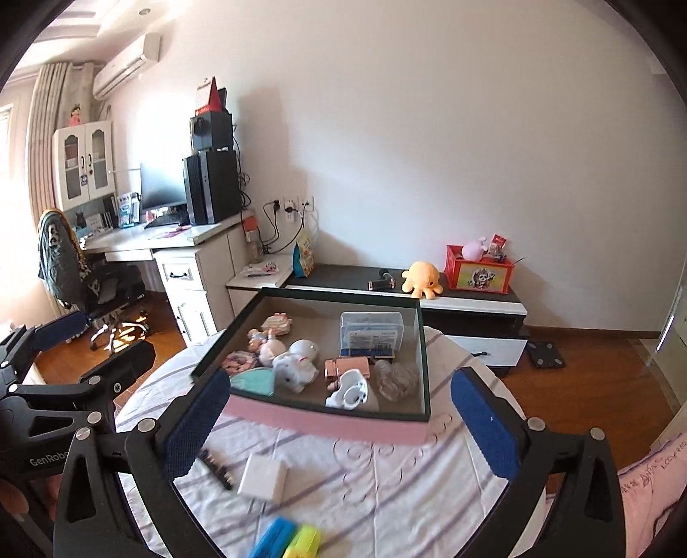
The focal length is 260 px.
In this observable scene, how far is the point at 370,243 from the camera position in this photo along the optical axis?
1.425 meters

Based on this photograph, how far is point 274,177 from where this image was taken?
134.9cm

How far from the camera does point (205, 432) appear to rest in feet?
0.266

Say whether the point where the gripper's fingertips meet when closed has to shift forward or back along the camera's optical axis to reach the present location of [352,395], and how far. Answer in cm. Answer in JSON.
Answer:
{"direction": "forward", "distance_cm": 15.3}

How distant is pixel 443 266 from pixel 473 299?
12.52 inches

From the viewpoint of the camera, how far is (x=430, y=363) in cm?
37.0

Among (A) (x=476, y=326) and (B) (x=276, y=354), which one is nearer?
(B) (x=276, y=354)

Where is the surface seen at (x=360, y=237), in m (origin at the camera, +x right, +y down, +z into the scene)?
(0.118, -0.309, 1.419)

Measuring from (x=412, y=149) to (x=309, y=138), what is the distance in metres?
0.536

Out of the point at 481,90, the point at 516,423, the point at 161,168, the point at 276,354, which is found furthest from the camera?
the point at 161,168

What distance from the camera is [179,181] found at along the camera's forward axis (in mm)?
1284

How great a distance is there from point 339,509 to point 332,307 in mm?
330

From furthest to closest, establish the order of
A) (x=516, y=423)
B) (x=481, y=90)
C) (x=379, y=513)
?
(x=481, y=90) → (x=379, y=513) → (x=516, y=423)

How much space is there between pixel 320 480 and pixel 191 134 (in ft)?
4.770

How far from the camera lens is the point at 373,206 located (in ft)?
4.361

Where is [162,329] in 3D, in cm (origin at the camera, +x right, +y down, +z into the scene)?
(-130.0, 26.4, 162.4)

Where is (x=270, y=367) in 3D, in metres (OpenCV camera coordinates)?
(-0.090, 0.097, 0.334)

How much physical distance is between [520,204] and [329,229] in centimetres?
109.2

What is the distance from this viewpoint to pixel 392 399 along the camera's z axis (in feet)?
1.013

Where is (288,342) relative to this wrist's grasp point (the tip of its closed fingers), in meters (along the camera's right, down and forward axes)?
(-0.082, 0.042, 0.288)

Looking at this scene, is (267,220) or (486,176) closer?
(486,176)

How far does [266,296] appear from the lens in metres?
0.477

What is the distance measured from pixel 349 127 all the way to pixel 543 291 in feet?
4.965

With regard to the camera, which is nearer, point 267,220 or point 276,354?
point 276,354

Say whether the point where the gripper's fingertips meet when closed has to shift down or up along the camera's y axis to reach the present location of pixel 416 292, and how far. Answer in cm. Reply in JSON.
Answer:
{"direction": "up", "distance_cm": 4.5}

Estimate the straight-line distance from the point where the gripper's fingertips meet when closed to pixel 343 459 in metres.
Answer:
0.184

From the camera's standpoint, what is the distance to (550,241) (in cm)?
117.1
